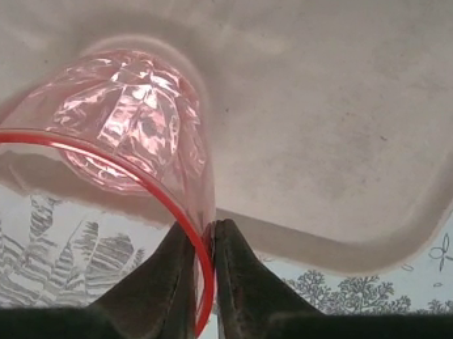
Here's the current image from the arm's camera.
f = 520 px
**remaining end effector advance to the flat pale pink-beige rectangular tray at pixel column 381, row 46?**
7.7 centimetres

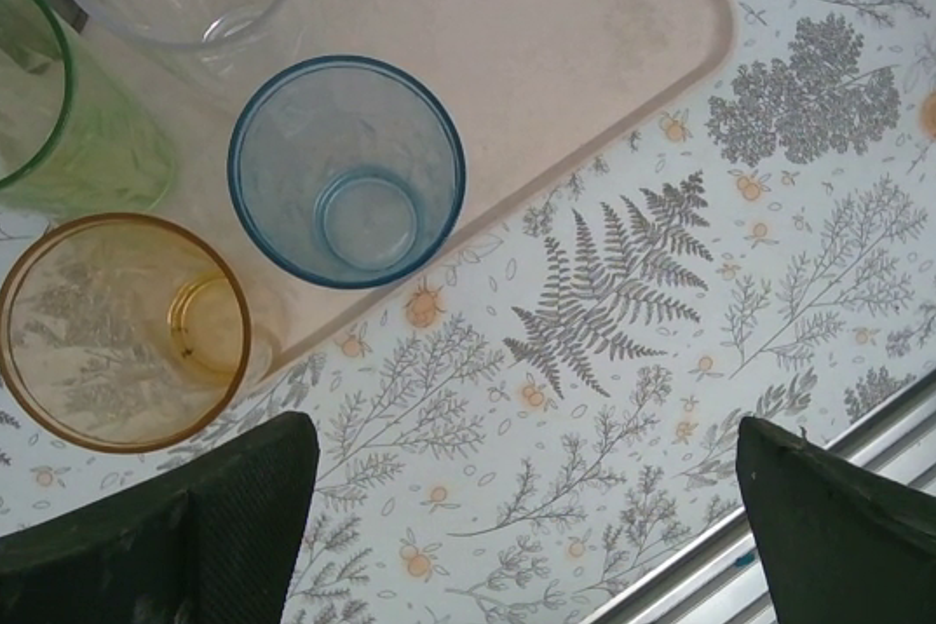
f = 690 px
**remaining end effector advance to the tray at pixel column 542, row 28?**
30.9 centimetres

